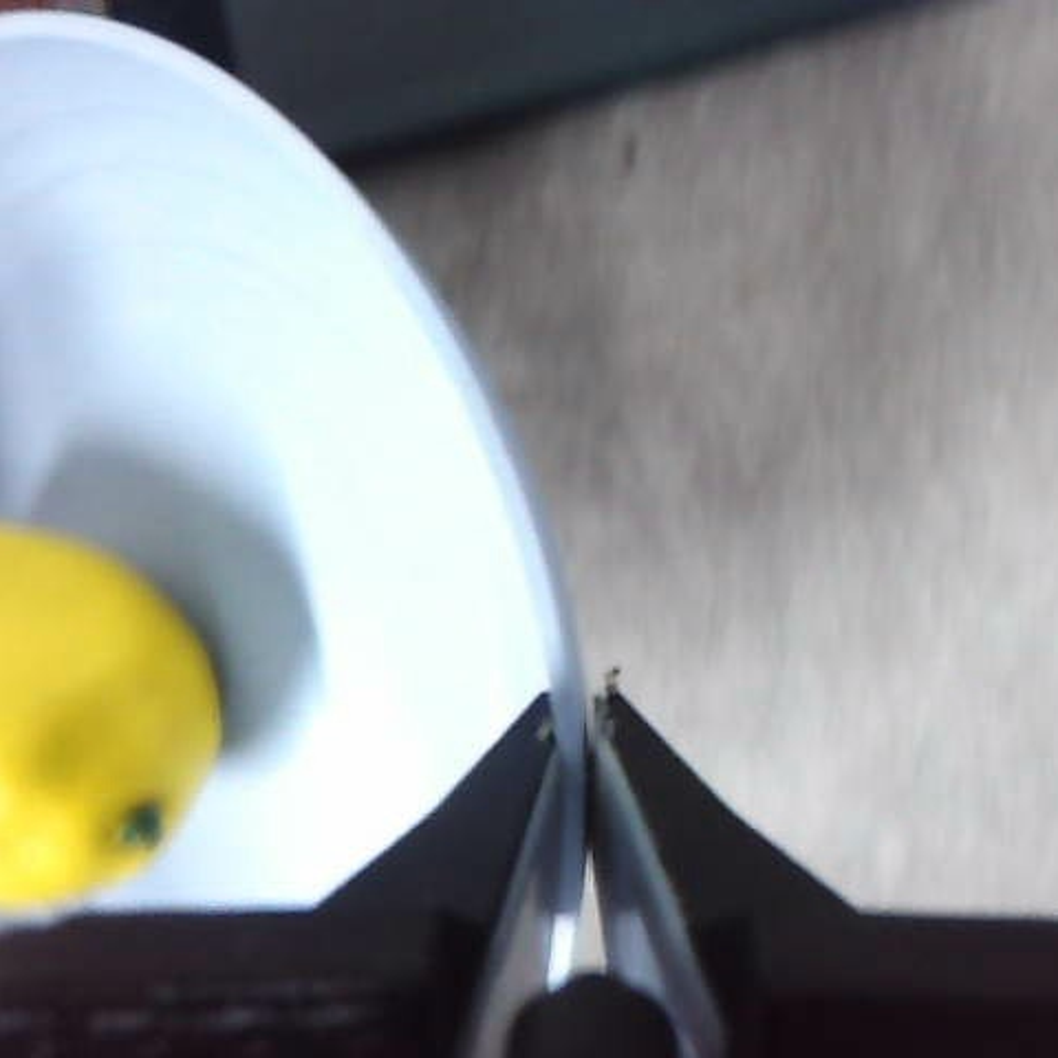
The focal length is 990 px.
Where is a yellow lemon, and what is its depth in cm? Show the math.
Pixel: (38, 715)
Edges: (37, 532), (37, 902)
Span in the image = 902 − 532 = 370 px
Real span ≈ 6.4 cm
Distance = focal length × real span / span in the image = 990 × 6.4 / 370 = 17.1 cm
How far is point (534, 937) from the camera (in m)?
0.10
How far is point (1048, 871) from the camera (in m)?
0.21
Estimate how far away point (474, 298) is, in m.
0.26
